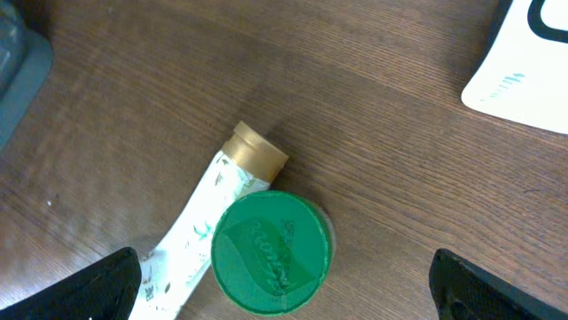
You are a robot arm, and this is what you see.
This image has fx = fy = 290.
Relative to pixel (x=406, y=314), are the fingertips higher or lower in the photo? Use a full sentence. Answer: The fingertips are higher in the photo.
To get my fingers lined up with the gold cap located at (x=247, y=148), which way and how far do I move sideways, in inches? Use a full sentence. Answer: The left-right offset of the gold cap located at (x=247, y=148) with respect to the end effector is 1.0 in to the left.
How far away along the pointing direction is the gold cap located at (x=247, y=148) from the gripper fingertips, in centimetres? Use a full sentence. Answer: The fingertips would come level with the gold cap located at (x=247, y=148) after a forward move of 11.8 cm.
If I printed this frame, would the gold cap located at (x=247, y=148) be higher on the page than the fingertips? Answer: Yes.
